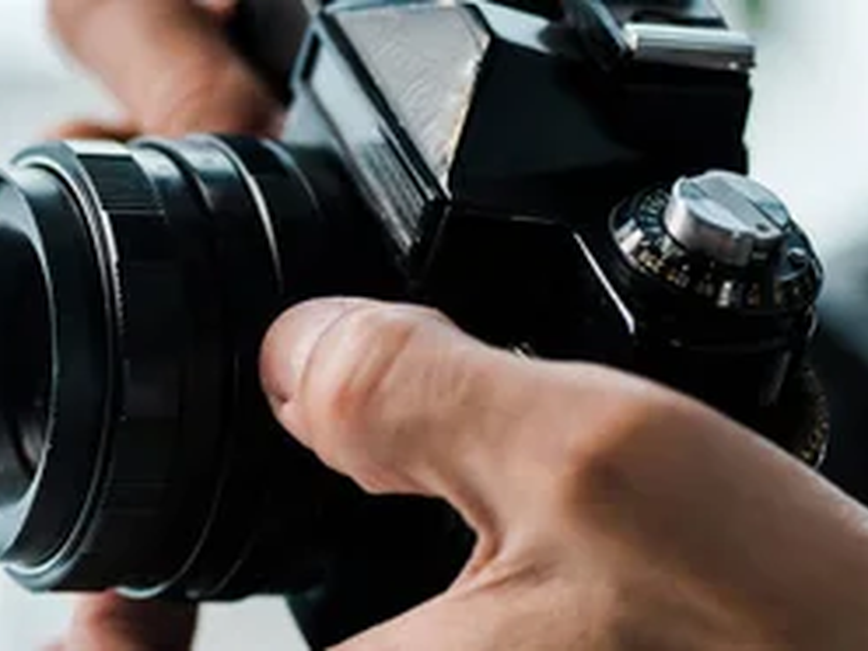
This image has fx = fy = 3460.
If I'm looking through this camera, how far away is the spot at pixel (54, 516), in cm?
46.8
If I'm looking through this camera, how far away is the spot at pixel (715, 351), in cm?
44.2
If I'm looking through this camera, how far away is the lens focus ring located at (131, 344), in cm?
45.3
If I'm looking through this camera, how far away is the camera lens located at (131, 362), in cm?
45.3
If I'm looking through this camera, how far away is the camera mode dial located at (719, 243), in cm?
43.4
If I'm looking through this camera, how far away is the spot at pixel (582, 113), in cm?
46.3
